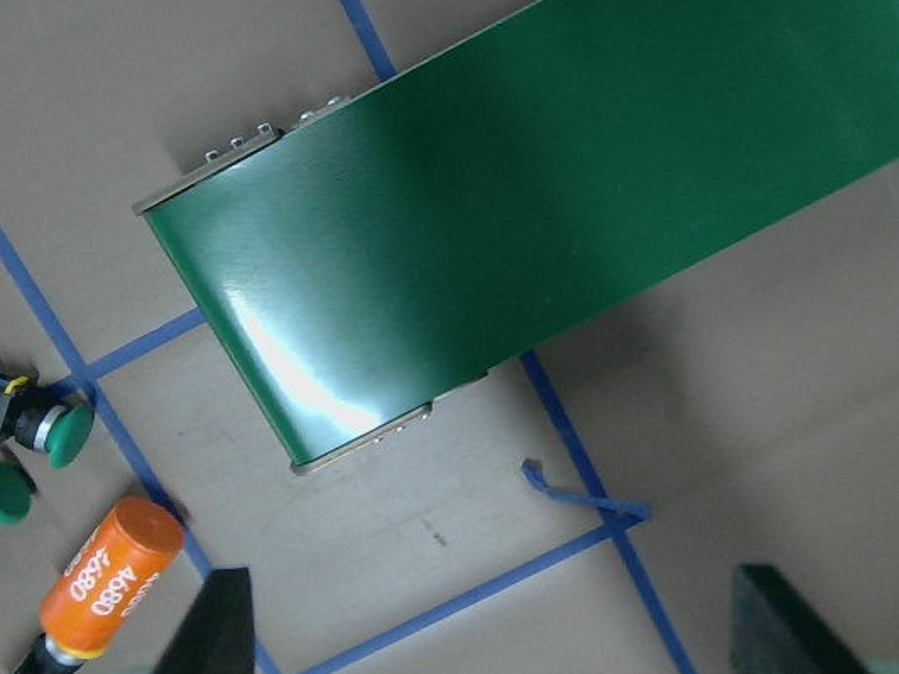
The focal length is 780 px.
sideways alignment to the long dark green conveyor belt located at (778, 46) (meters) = right by 0.15
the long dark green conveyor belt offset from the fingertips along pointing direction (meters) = 0.23
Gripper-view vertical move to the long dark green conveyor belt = up
